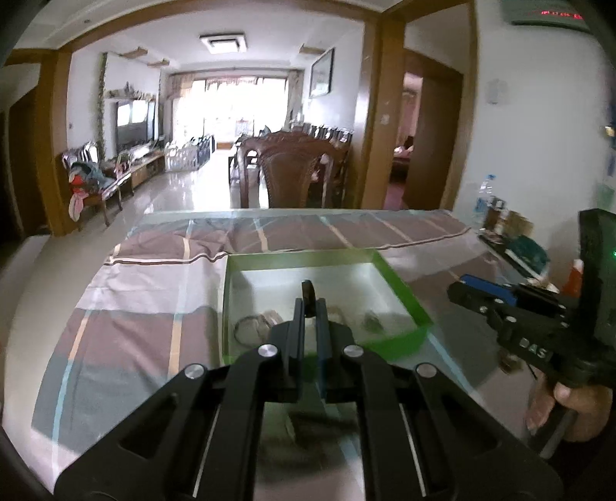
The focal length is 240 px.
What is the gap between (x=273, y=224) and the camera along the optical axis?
2.127 feet

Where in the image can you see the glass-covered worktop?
(115, 347)

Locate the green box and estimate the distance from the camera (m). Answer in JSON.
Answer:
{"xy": [404, 292], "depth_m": 0.352}

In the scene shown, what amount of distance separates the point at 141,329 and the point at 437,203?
3.279 meters

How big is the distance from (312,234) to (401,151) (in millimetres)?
5071

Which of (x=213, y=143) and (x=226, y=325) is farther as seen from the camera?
(x=213, y=143)

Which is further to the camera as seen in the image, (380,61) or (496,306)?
(380,61)

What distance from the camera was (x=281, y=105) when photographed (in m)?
5.107

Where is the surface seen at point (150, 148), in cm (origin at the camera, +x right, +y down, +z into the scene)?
(-324.4, -197.9, 380.0)

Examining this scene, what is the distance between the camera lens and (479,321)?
36.8cm

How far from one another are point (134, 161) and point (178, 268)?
4048 millimetres

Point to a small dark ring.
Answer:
(308, 298)

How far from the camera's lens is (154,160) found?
141.00 inches

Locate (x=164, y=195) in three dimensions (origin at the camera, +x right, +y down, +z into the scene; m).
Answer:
(-2.038, -0.687, 2.885)

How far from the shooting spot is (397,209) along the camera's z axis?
10.128 feet

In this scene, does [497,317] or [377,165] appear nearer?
[497,317]

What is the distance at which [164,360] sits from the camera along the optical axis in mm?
259

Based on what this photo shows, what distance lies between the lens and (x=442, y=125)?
247.5 centimetres

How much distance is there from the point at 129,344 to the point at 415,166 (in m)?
3.580

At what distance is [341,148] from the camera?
2.523m

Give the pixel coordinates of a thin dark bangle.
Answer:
[248,328]
